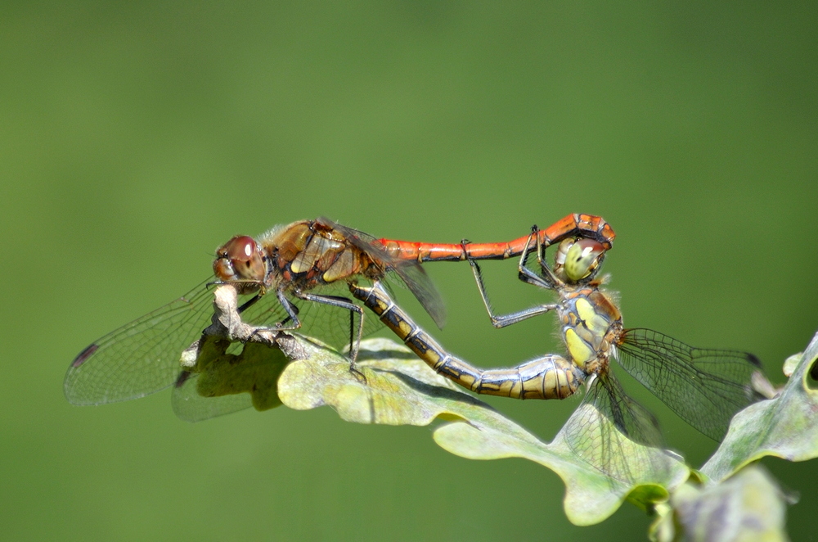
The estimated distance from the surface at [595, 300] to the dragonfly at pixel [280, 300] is 1.4 in.
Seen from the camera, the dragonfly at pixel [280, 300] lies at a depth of 4.2 in.
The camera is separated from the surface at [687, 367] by 4.4 in.
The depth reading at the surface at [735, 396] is 4.3 in.
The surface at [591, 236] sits 4.5 in from the camera.
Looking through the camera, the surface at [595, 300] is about 4.4 in away.
